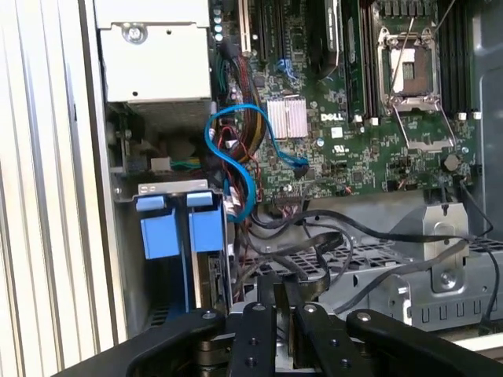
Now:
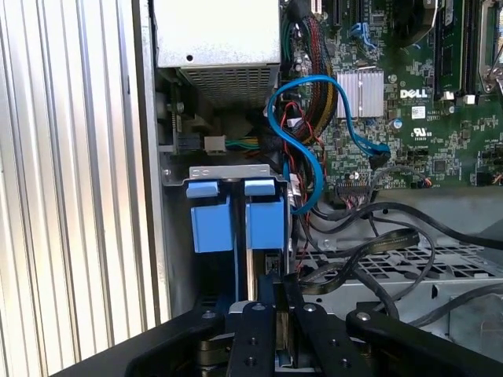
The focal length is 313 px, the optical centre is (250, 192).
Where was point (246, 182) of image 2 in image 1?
[188, 195]
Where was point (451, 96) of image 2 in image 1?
[360, 119]
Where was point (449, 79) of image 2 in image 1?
[357, 105]
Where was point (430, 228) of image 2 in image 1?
[354, 229]
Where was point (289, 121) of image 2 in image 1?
[227, 143]
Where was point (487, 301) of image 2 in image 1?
[390, 281]
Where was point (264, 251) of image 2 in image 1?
[207, 253]
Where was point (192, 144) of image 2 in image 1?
[140, 165]
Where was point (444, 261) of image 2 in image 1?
[365, 256]
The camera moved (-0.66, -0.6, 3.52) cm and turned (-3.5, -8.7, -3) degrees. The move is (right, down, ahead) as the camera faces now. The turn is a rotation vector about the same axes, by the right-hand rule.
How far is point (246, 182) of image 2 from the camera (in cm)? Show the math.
In image 1: (188, 195)
Lens distortion: small
Without the rotation = (188, 195) rotated by (3.5, 8.7, 3) degrees = (237, 174)
Disparity in x = 237 - 246 = -9 px, too small to triangulate
Estimated depth ~ 17.1 cm
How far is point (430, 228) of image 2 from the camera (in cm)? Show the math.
In image 1: (354, 229)
Lens distortion: small
Without the rotation = (354, 229) rotated by (3.5, 8.7, 3) degrees = (407, 218)
Disparity in x = 407 - 430 = -23 px
Pixels from centre = 407 - 250 = 157 px
Depth = (focal length * move right - pixels from centre * move ahead) / disparity = (313 * (-0.66) - 157 * 3.52) / (-23) = (-206.58 - 552.64) / (-23) = -759.22 / (-23) = 33.0 cm
